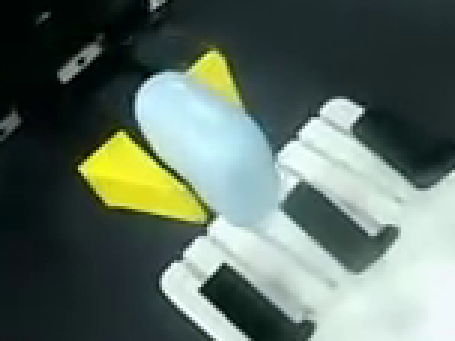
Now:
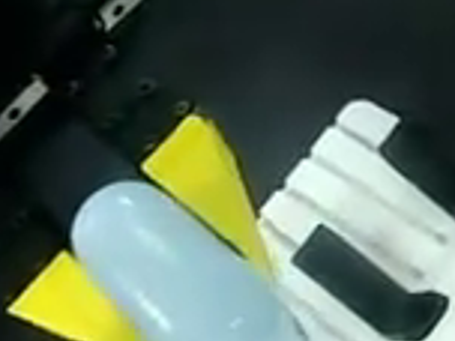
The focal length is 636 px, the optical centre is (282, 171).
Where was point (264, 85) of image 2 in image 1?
[265, 87]
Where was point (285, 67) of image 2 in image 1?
[283, 73]
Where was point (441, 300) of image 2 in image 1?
[393, 231]
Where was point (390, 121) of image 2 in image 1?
[359, 110]
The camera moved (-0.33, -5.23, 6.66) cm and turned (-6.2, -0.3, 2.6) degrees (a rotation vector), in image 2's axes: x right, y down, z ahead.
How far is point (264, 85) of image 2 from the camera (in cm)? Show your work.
In image 1: (265, 87)
Lens distortion: small
With the camera's turn undone = (265, 87) rotated by (6.2, 0.3, -2.6) degrees = (263, 17)
Disparity in y = 17 - 85 = -68 px
Pixels from centre = 17 - 171 = -154 px
Depth = (focal length * move down - pixels from centre * move ahead) / disparity = (636 * (-5.23) - (-154) * 6.66) / (-68) = (-3326.28 - (-1025.64)) / (-68) = -2300.64 / (-68) = 33.8 cm
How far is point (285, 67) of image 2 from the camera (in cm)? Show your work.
In image 1: (283, 73)
Lens distortion: small
With the camera's turn undone = (283, 73) rotated by (6.2, 0.3, -2.6) degrees = (280, 1)
Disparity in y = 1 - 67 = -66 px
Pixels from centre = 1 - 171 = -170 px
Depth = (focal length * move down - pixels from centre * move ahead) / disparity = (636 * (-5.23) - (-170) * 6.66) / (-66) = (-3326.28 - (-1132.2)) / (-66) = -2194.08 / (-66) = 33.2 cm
